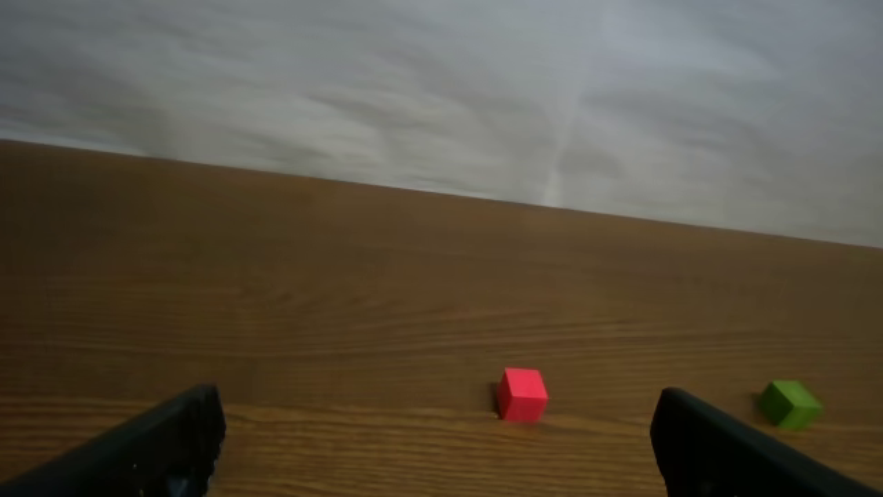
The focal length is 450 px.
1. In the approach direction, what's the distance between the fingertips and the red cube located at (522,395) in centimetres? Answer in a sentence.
Measured along the approach axis, the fingertips are short of the red cube located at (522,395) by 15.9cm.
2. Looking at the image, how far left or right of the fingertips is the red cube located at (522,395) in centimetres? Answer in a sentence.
The lateral move that lines the hand up with the red cube located at (522,395) is 5.6cm to the right.
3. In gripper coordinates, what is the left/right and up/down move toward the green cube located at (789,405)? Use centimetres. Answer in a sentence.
In gripper coordinates, pointing the fingers straight at the green cube located at (789,405) calls for a shift of 27.5cm to the right and 18.9cm down.
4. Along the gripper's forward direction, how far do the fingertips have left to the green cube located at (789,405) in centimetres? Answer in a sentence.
Measured along the approach axis, the fingertips are short of the green cube located at (789,405) by 19.4cm.
